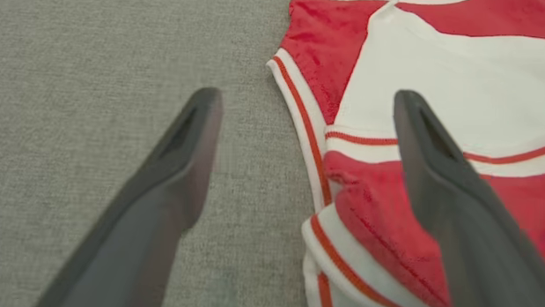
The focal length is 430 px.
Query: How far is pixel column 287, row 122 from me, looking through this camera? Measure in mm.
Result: 209 millimetres
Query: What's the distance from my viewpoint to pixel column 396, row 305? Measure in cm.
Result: 15.0 centimetres
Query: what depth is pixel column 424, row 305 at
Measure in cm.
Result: 15.0 centimetres
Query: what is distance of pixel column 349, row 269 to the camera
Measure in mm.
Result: 150 millimetres
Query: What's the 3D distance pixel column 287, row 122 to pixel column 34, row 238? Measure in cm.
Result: 11.4 centimetres
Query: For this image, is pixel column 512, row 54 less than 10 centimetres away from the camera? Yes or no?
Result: No
